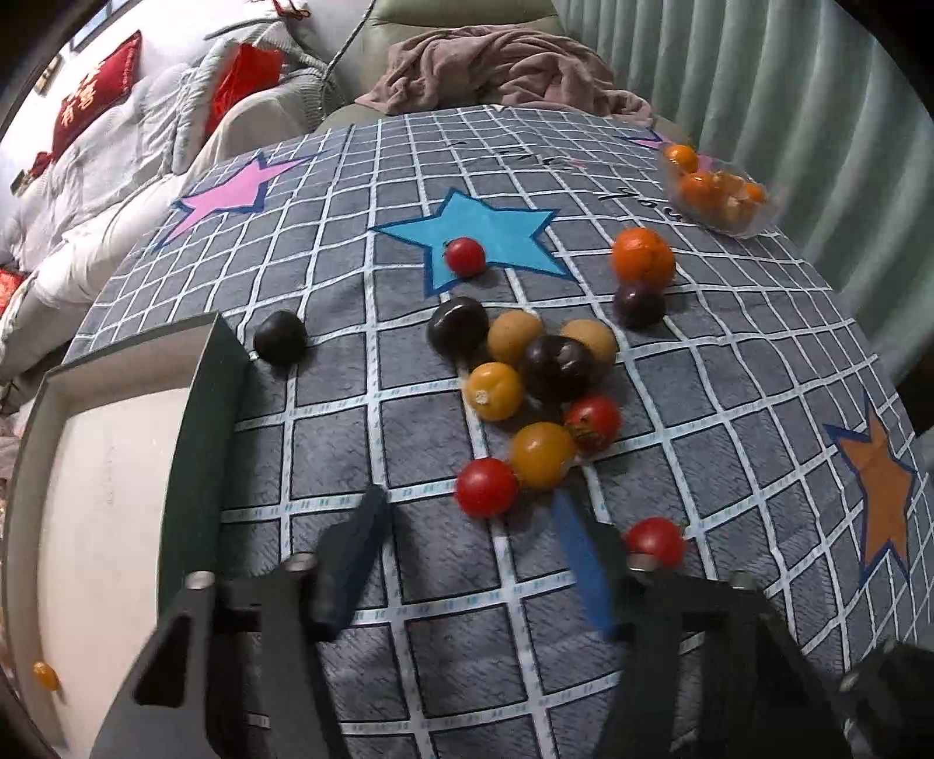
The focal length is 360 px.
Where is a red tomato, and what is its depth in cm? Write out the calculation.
Location: (487, 487)
Opposite edges: (457, 503), (513, 473)
Size in pixels = √((513 - 457)² + (503 - 473)²) = 64 px
Actual size ≈ 2.1 cm
Distance = focal length × actual size / size in pixels = 360 × 2.1 / 64 = 11.8 cm
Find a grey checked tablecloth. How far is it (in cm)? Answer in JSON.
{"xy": [362, 444], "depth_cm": 13.6}
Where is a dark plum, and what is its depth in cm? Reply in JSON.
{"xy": [638, 305], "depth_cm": 15.6}
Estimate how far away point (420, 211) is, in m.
0.231
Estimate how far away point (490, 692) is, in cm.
8.8
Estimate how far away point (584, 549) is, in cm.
8.3
